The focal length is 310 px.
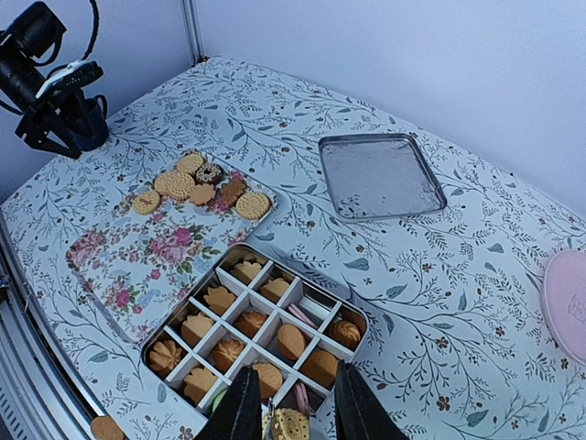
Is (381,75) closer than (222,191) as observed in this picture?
No

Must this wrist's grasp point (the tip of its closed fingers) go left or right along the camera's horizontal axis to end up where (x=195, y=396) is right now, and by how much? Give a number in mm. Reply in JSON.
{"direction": "left", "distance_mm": 104}

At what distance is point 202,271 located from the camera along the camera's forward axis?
0.393 m

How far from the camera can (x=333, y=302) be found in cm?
32.5

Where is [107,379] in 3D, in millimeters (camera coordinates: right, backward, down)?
(-229, -300, 198)

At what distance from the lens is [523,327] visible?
33.0 centimetres

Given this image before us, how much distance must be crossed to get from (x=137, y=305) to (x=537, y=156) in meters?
0.714

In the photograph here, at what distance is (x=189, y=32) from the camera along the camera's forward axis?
2.510 feet

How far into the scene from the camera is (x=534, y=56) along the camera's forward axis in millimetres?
357

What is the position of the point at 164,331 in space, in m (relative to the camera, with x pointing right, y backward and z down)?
(-0.142, -0.305, 0.123)

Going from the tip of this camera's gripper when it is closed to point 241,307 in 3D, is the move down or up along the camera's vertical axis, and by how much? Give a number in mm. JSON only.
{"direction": "down", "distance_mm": 45}

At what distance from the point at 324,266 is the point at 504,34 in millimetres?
475

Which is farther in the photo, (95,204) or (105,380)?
(95,204)

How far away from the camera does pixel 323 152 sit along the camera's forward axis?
53.0 centimetres

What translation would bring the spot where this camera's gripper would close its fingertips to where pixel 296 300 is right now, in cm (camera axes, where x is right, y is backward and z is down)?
(0.1, -25.1, 4.0)

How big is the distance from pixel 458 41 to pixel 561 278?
1.397 ft

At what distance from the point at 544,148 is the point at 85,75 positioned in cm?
74.0

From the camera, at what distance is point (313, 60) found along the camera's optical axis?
25.43 inches

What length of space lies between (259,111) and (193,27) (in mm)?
421

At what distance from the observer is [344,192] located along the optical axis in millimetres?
472

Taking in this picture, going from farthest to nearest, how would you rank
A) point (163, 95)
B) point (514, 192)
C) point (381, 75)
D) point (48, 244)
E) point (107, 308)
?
point (163, 95), point (381, 75), point (514, 192), point (48, 244), point (107, 308)

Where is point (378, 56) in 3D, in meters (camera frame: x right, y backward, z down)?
(0.168, -0.550, -0.322)

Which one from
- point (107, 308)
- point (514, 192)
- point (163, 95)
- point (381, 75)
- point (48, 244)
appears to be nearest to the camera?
point (107, 308)

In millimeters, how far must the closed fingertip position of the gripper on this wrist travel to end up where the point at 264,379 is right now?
219

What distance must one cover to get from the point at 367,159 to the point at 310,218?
0.160 metres

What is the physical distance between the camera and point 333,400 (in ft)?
0.966
